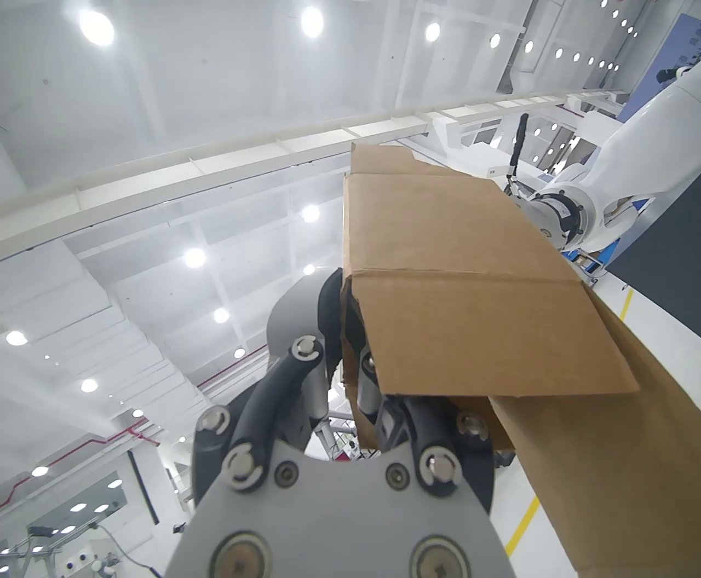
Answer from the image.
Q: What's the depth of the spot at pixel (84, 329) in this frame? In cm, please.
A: 408.4cm
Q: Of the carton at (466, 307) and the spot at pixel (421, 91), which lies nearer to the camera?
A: the carton at (466, 307)
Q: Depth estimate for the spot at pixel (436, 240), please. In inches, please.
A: 4.0in
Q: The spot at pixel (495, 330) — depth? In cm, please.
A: 7.8cm
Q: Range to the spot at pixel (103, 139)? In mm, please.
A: 3232mm
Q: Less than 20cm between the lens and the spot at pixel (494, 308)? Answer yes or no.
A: yes
